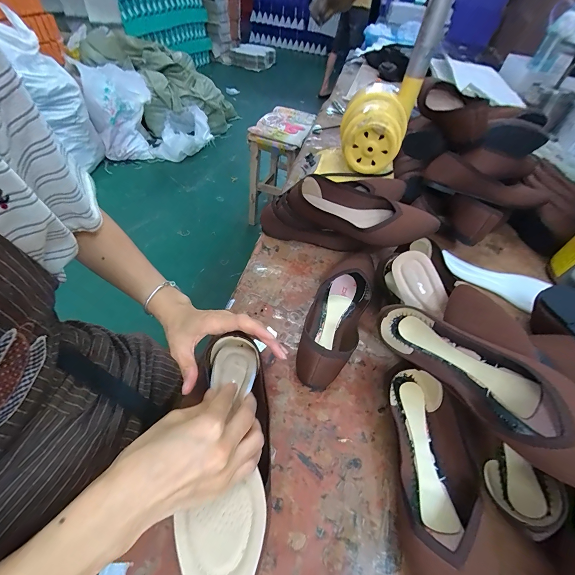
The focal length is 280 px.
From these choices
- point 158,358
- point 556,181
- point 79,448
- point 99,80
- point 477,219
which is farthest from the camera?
point 99,80

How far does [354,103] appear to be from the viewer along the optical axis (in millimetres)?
569

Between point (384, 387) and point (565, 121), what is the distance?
1.089 meters

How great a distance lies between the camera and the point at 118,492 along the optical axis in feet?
0.662

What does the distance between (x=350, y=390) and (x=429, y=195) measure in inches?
16.99

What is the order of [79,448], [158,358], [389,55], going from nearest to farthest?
1. [79,448]
2. [158,358]
3. [389,55]

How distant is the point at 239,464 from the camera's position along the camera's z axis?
246 millimetres

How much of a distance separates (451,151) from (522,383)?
429mm

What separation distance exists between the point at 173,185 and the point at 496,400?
210.0cm

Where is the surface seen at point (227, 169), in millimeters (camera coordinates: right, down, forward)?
(-446, -879, 2100)

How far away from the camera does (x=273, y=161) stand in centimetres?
172.2

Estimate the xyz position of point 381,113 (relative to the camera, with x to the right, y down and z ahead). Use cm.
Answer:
(16.4, -30.2, 49.2)

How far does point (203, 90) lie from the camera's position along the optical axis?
2244mm

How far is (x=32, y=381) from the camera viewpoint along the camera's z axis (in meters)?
0.259

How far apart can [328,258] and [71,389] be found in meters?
0.416

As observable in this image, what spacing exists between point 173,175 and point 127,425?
2.000m

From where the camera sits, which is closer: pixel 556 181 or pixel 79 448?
pixel 79 448

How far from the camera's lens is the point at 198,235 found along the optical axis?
1609mm

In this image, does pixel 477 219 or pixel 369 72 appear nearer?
pixel 477 219

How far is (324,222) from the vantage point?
0.477 metres

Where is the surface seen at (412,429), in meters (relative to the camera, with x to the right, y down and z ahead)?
(0.150, 0.169, 0.338)

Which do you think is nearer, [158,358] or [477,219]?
[158,358]

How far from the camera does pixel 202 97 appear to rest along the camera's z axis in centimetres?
225.2
